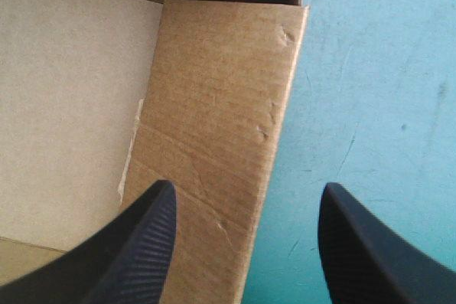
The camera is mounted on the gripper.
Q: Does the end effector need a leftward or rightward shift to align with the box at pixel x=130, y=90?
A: left
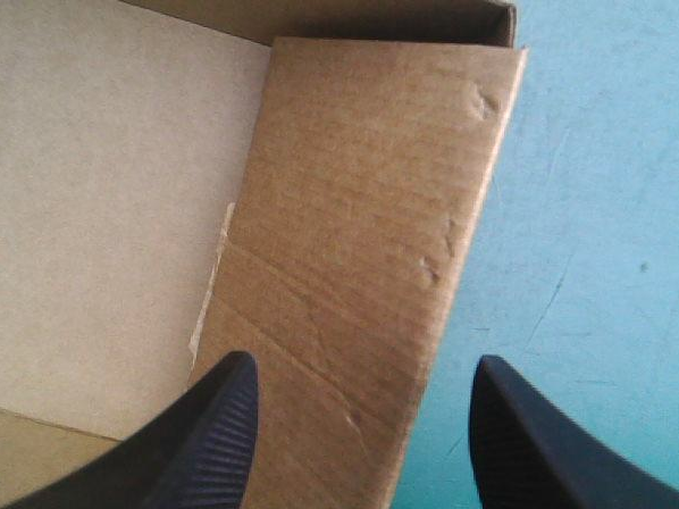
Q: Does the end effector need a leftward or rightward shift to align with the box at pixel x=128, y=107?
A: left
